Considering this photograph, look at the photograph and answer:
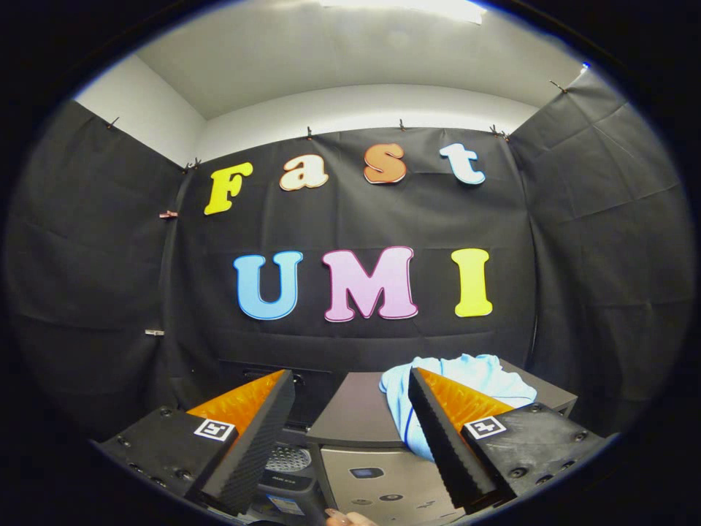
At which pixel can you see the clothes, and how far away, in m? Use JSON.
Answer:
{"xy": [472, 380], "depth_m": 0.309}

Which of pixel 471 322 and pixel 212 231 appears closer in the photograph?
pixel 471 322

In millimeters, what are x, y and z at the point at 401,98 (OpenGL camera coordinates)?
(350, 1317, -1255)

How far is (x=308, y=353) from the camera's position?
0.869 metres

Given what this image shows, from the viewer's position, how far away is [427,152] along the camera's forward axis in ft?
3.318

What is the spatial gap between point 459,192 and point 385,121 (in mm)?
718

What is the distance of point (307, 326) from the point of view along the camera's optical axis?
89.5cm

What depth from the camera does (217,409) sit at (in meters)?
0.079

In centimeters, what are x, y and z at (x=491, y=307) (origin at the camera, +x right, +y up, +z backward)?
(56.0, -19.6, -82.1)

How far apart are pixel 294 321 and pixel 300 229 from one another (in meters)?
0.442

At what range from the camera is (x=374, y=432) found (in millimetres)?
227

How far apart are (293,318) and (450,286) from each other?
63.5cm

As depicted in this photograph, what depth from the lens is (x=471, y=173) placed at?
3.109ft

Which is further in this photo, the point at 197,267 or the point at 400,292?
the point at 197,267

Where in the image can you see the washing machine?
(384, 475)

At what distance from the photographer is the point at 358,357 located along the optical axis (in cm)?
84.3

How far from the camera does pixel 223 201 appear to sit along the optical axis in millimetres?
1095

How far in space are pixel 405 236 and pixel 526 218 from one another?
609 mm

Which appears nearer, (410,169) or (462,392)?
(462,392)
